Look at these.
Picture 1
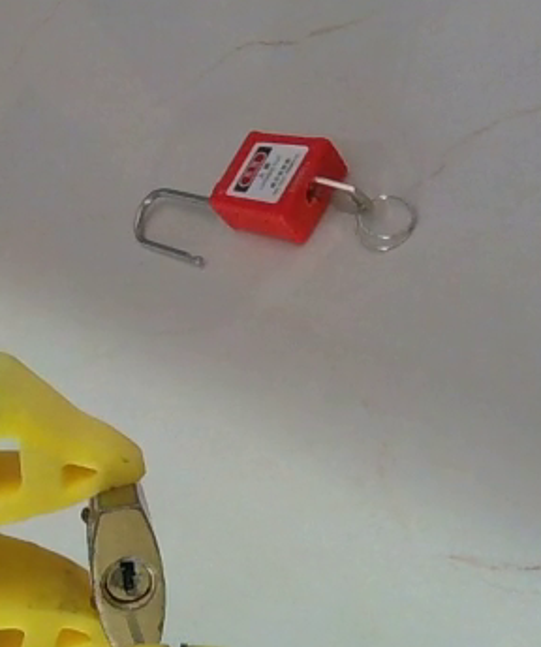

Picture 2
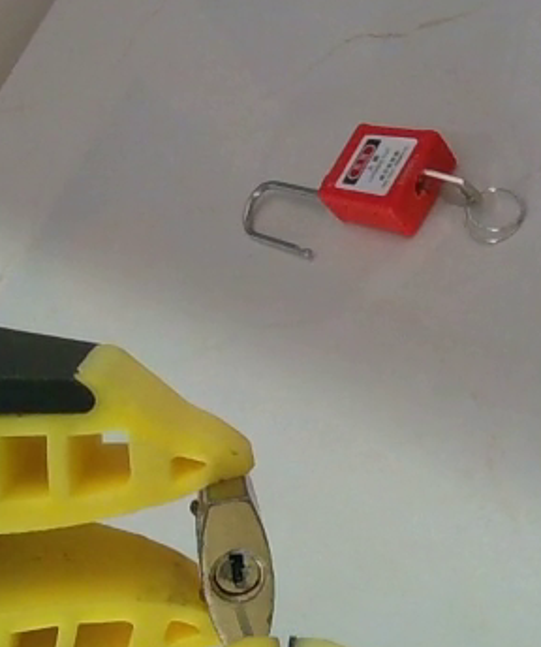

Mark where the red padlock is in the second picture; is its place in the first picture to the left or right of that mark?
left
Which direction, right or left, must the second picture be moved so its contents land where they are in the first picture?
left
